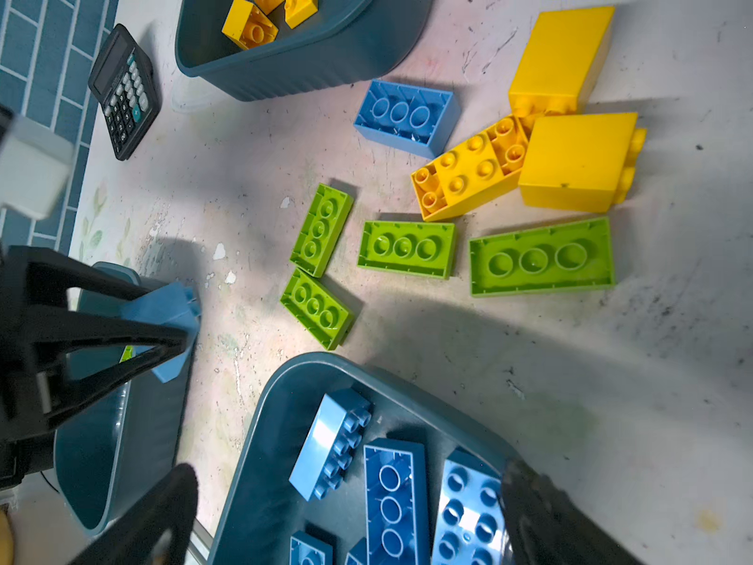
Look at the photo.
[request] Which direction of camera yaw, left or right, would take the black calculator farther from the middle of the image?
[reply] right
[request] A curtain drawn sideways across the camera's view hides the black calculator sooner than the yellow brick located at (585, 149). Was it drawn from the left or right?
[reply] left
[request] Does reaching the green brick located at (331, 206) with the camera take a longer move than reaching the black calculator?
[reply] no
[request] If the two were slid sideways, each keeping its distance from the camera, until they overlapped in the picture, which of the black calculator or the yellow brick located at (585, 149) would be partly hidden?
[reply] the black calculator
[request] From the camera's view, which side of the lime green lego located at (556, 257) faces away from the green brick located at (331, 206), right or left, so a sideways reach there won't hit the green brick located at (331, 206)?
[reply] right
